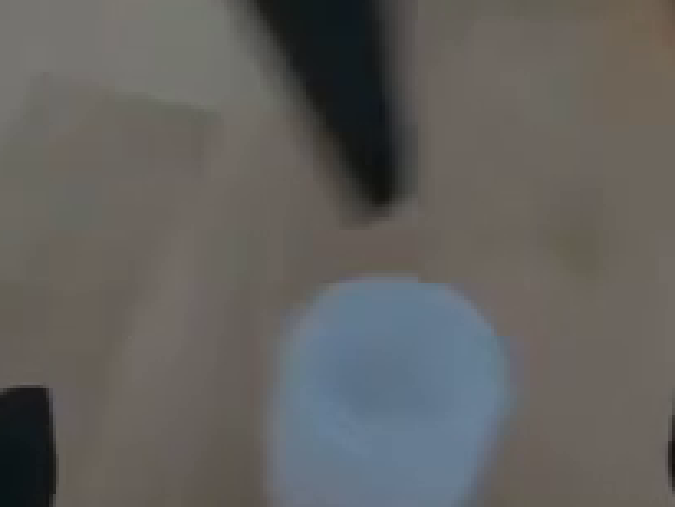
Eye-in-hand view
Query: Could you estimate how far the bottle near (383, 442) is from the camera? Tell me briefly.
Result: It's about 150mm away.
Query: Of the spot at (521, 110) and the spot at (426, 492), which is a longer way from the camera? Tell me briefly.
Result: Probably the spot at (521, 110).
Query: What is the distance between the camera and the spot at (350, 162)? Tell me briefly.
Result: Roughly 90mm.
